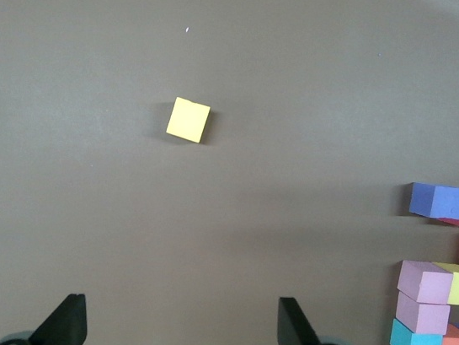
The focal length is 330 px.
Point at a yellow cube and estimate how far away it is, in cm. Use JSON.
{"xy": [189, 115], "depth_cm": 55.4}
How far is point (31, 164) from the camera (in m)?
0.614
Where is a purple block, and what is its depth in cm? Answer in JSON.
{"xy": [424, 282], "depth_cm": 60.5}
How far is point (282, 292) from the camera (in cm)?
66.2
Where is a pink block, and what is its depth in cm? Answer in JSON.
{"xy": [456, 221], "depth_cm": 60.2}
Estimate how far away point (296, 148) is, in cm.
62.5
